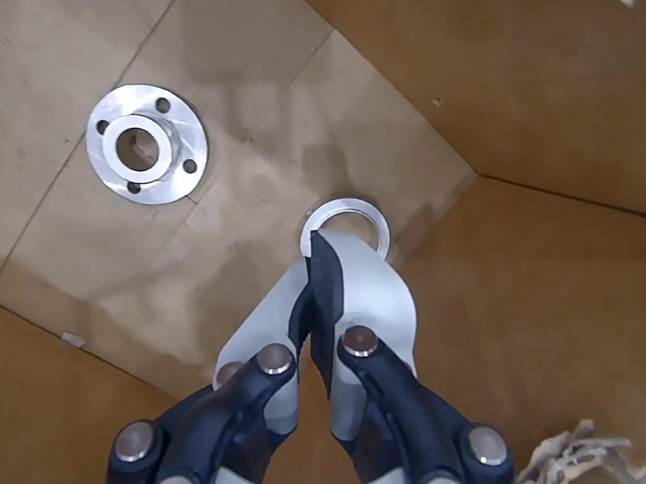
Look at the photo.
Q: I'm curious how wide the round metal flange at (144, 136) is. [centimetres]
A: Looks like 5.7 centimetres.
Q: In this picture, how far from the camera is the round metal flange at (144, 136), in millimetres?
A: The camera is 179 millimetres from the round metal flange at (144, 136).
